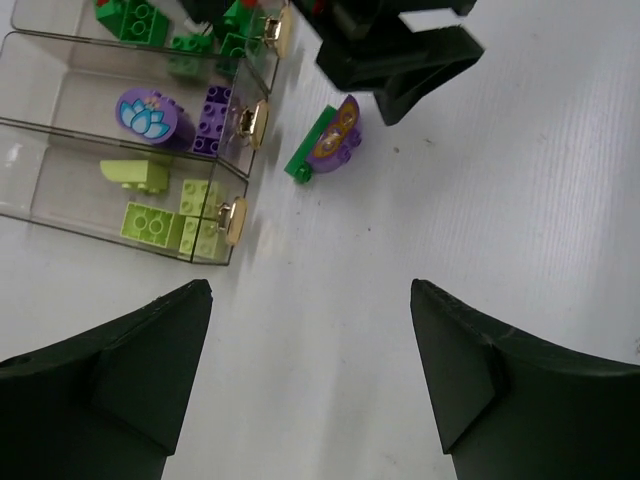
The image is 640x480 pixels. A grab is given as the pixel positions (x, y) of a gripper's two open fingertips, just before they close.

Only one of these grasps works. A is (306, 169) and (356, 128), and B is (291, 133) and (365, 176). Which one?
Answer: B

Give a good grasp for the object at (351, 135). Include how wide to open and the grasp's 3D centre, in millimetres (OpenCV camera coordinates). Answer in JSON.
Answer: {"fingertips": [[306, 131], [357, 166]], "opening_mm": 55, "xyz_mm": [7, -82, 331]}

